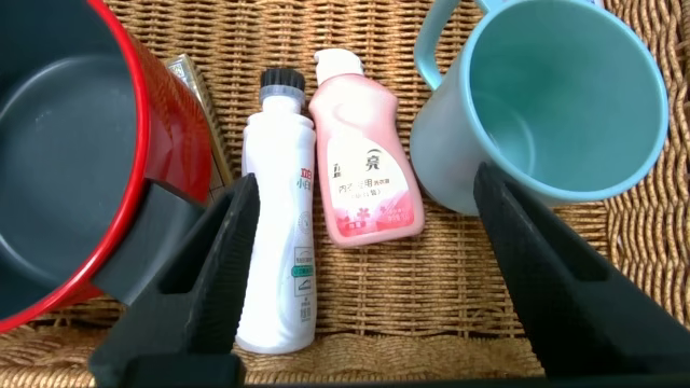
the pink bottle at [361, 162], width
Answer in mm.
Answer: About 47 mm across.
How far away from the viewer does the teal cup sit (mm)?
Answer: Depth: 178 mm.
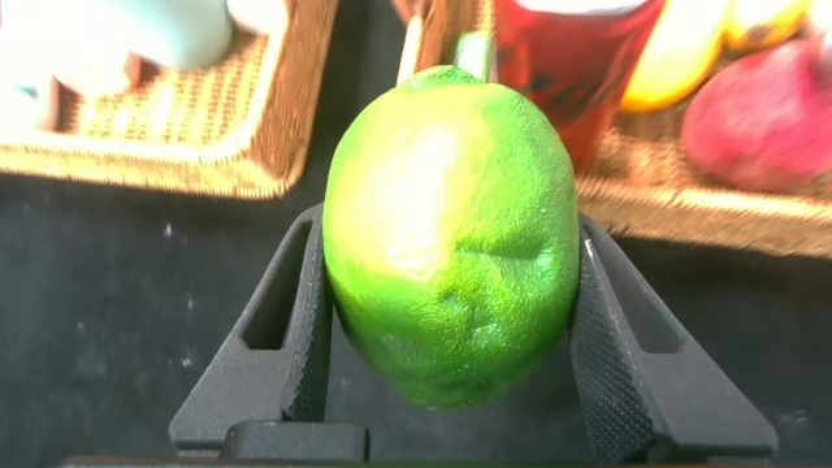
the lime, width
Answer in mm.
Answer: About 63 mm across.
How far away from the viewer does the lime sit (mm)?
Answer: Depth: 86 mm.
